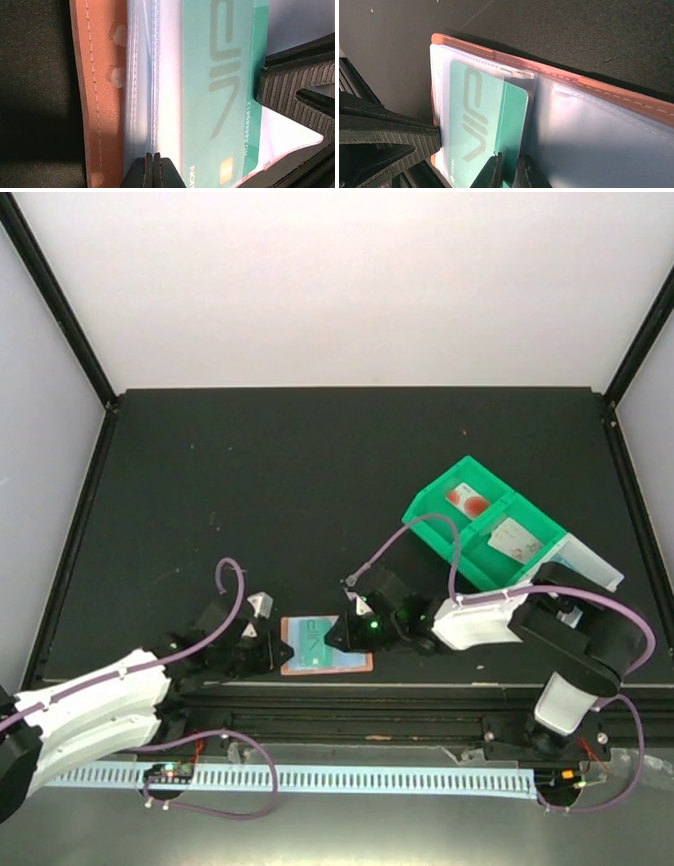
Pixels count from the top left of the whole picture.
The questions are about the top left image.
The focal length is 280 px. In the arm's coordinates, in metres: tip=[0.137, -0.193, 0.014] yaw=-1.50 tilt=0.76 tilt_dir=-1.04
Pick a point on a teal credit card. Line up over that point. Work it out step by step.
Teal credit card: at (218, 87)
Where the gripper would land: (138, 163)
Offset right in the image ≈ 0.029 m
Offset up in the image ≈ 0.026 m
Image right, in the arm's axes = (cos(yaw), sin(yaw)) = (cos(-1.50), sin(-1.50)) = (0.071, -0.997)
Image up, in the arm's axes = (-sin(yaw), cos(yaw)) = (0.997, 0.071)
Move = offset right · image right + offset up · image up = 0.029 · (0.071, -0.997) + 0.026 · (0.997, 0.071) = (0.028, -0.027) m
New position = tip + move = (0.137, -0.193) + (0.028, -0.027) = (0.165, -0.220) m
Length of the move = √(0.028² + (-0.027)²) = 0.039 m
Already lined up (within 0.02 m)? 0.039 ≥ 0.02, so no
